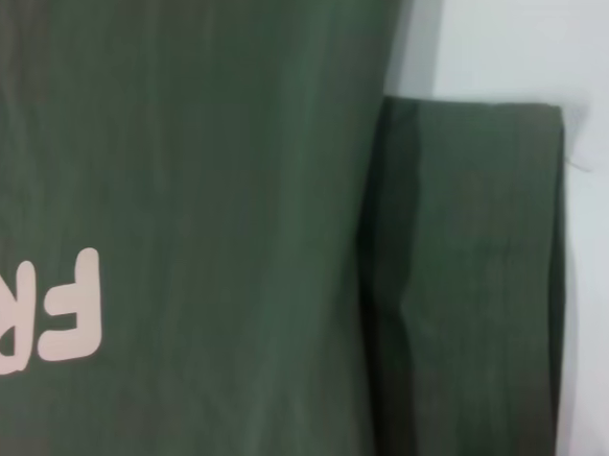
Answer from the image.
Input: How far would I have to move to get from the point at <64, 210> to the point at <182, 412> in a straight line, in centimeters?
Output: 11.2 cm
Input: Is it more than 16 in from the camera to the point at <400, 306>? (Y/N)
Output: N
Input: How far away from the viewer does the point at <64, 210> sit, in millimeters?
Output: 293 mm
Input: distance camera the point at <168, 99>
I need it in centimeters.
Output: 27.7 cm
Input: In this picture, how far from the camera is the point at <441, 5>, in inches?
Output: 9.1 in
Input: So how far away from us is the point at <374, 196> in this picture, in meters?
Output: 0.229 m
